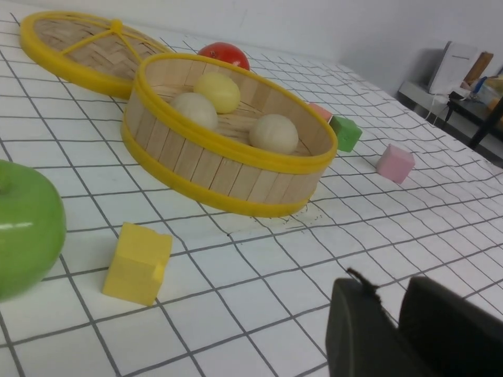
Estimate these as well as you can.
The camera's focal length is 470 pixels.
If the robot pushed the yellow cube at (133, 279) sideways toward the green cube at (346, 129), would it push to the left or right, as seen by the camera?
Answer:
right
If the green cube at (346, 129) got shoved toward the yellow cube at (133, 279), would it move to the right from the camera's view?
Answer:
no
Treating the picture as a map oriented with south at the top, which is further south: the green cube at (346, 129) or the yellow cube at (133, 279)?
Answer:
the green cube
If you slide a sheet of paper up over the printed photo from its bottom edge, which of the yellow cube at (133, 279) or the green cube at (346, 129) gets hidden first?
Answer:
the yellow cube
Which statement about distance from the camera is true: the green cube at (346, 129) is nearer or the yellow cube at (133, 279) is nearer?
Answer:
the yellow cube is nearer
